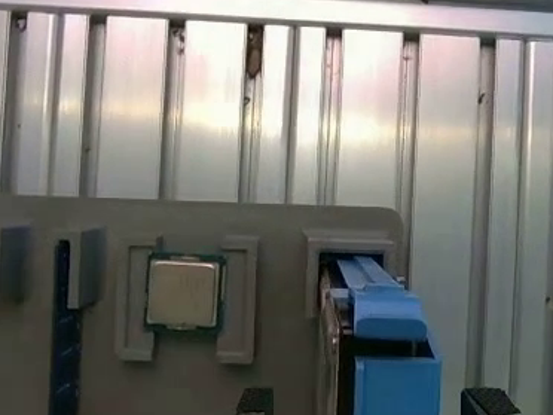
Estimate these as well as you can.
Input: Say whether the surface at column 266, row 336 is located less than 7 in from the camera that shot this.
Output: No.
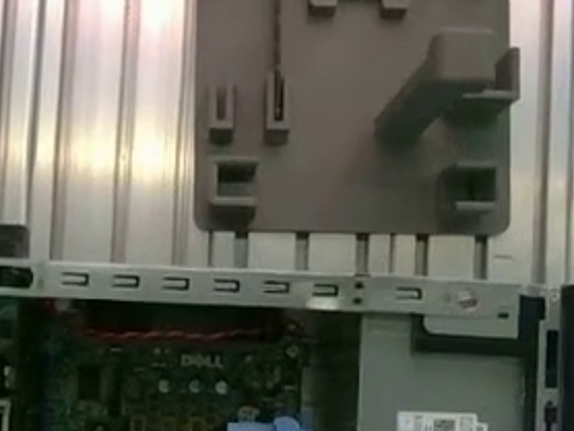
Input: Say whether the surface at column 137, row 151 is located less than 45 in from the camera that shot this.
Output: Yes.
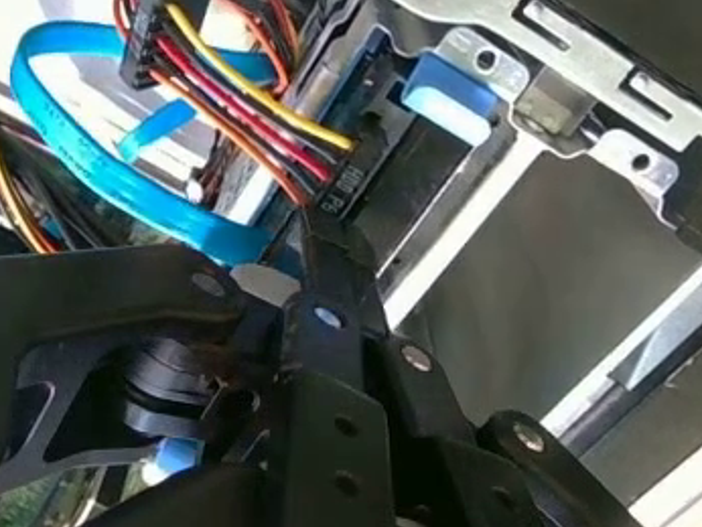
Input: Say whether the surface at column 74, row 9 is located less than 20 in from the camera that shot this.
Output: Yes.
